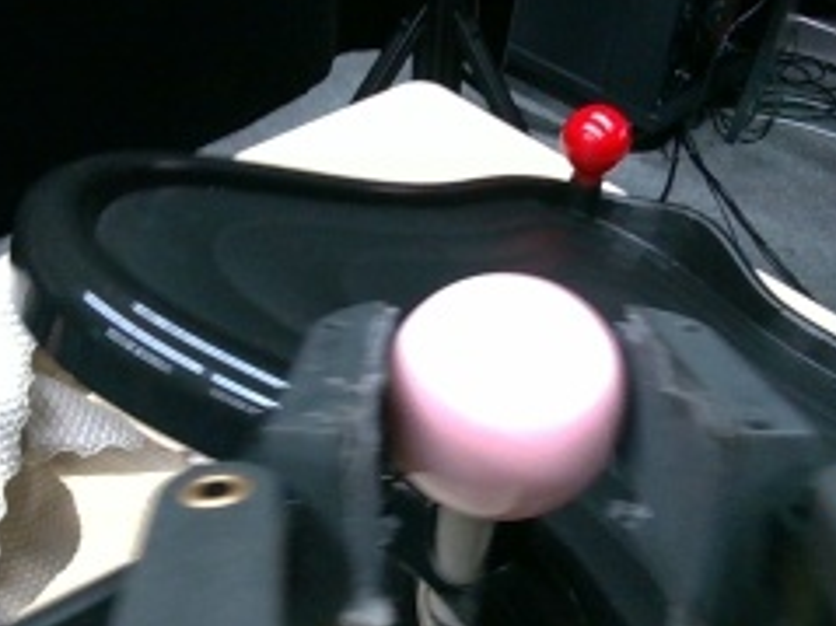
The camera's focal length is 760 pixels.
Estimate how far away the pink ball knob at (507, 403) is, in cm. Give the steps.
Physical size: about 3.0 cm
Opposite edges: (507, 274), (507, 519)
Size in pixels = 519 - 274 = 245 px
Distance from the camera = focal length * physical size / size in pixels = 760 * 3.0 / 245 = 9.3 cm
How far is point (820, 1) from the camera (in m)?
1.967
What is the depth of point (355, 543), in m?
0.075
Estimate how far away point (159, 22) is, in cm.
115.3
